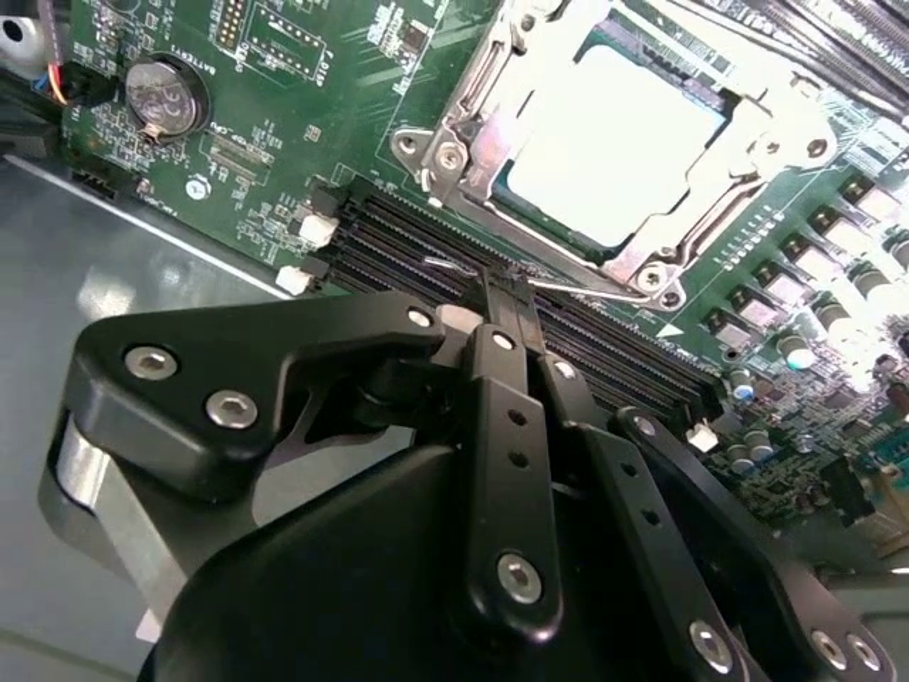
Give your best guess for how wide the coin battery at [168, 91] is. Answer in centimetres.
2.4 cm
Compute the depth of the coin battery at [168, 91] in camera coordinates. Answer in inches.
6.1 in
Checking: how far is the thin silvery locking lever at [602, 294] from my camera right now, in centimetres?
17.9 cm
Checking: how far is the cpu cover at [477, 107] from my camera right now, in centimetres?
14.6 cm
